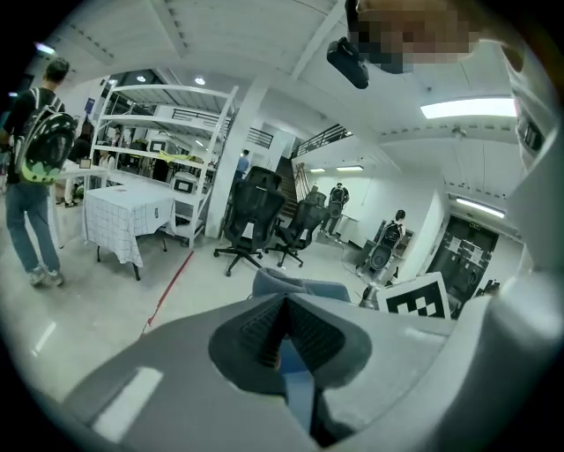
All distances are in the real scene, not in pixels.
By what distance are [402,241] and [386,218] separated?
0.739m

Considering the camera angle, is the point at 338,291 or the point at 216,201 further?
the point at 216,201

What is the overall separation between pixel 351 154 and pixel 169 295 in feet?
15.847

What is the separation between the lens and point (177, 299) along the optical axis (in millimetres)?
797

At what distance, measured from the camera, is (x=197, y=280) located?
107.1 centimetres

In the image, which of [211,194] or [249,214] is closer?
[249,214]

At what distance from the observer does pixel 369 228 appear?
316.4cm

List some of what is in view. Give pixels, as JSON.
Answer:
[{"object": "standing person", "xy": [32, 221]}, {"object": "checked cloth", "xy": [124, 216]}]

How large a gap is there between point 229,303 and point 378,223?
3529 millimetres

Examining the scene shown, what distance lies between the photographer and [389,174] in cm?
286.1

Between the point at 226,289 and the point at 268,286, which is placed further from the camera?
the point at 226,289

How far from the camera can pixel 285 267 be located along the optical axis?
72.46 inches

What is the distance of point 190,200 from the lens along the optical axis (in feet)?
4.176

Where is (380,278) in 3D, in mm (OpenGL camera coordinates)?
(1939, -1025, -2246)

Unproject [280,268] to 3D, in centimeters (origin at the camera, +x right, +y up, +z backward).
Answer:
(-4.6, -56.4, -177.7)

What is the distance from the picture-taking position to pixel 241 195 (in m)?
1.115

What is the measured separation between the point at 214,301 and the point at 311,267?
5.053 ft

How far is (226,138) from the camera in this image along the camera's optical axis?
5.181 ft
